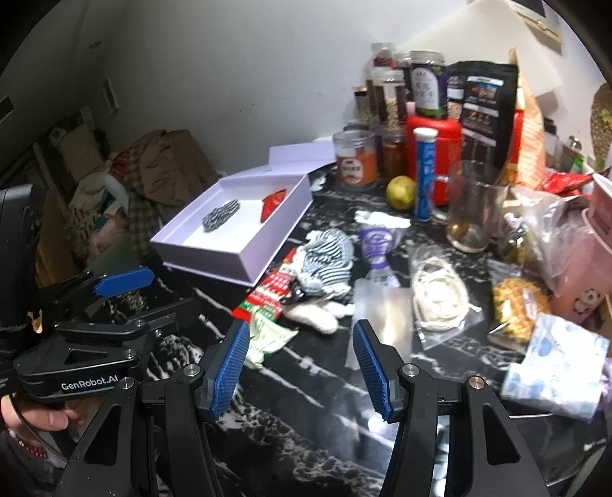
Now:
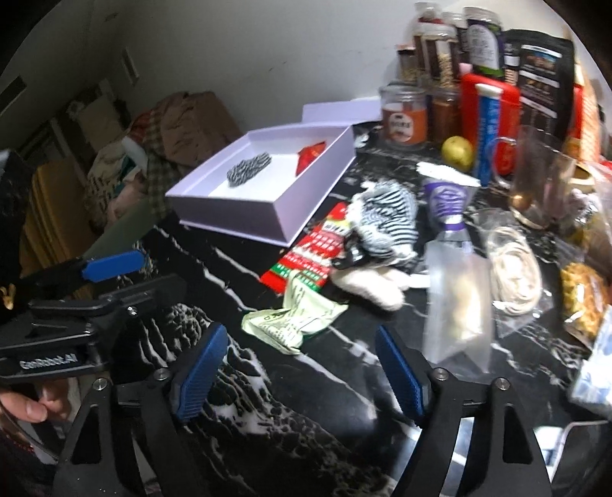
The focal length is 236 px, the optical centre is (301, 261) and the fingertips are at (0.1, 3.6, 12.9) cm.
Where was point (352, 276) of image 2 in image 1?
[296, 310]
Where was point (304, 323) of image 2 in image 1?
[264, 345]
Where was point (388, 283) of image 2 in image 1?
[325, 313]
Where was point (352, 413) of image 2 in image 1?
[304, 410]
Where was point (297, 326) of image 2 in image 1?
[259, 347]
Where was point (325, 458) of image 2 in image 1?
[285, 444]
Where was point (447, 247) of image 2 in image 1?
[371, 284]
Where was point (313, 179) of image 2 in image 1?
[274, 226]
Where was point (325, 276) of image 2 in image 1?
[280, 310]
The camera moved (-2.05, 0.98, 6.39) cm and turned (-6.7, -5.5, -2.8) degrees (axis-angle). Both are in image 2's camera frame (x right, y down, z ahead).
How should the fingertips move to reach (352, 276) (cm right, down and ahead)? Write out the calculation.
Same point in image 1: (296, 310)
Lens distortion: small
With the camera's turn undone = (296, 310) rotated by (6.7, 5.5, 2.8) degrees = (317, 282)
Shift in x = 317 - 352 = -35 px
Pixels from centre = 317 - 301 = 16 px
Depth = (focal length * move right - pixels from centre * move ahead) / shift = (236 * (-2.05) - 16 * 6.39) / (-35) = (-483.8 - 102.24) / (-35) = -586.04 / (-35) = 16.7 cm
Right of the camera = (x - centre x) * depth / focal length = (352 - 301) * 16.7 / 236 = 3.6 cm
Down from the camera = (y - centre y) * depth / focal length = (276 - 261) * 16.7 / 236 = 1.1 cm
From the fingertips = (right, down, depth) - fingertips = (3.6, 1.1, 16.7) - (0.1, 3.6, 12.9) = (3.5, -2.5, 3.8) cm
Would the fingertips close on that exact spot? no
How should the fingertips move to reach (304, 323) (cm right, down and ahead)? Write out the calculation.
Same point in image 1: (264, 345)
Lens distortion: too large to triangulate
Estimated depth: about 17.2 cm
Right of the camera = (x - centre x) * depth / focal length = (304 - 301) * 17.2 / 236 = 0.2 cm
Down from the camera = (y - centre y) * depth / focal length = (323 - 261) * 17.2 / 236 = 4.5 cm
From the fingertips = (right, down, depth) - fingertips = (0.2, 4.5, 17.2) - (0.1, 3.6, 12.9) = (0.1, 0.9, 4.3) cm
Would the fingertips close on that exact spot? no
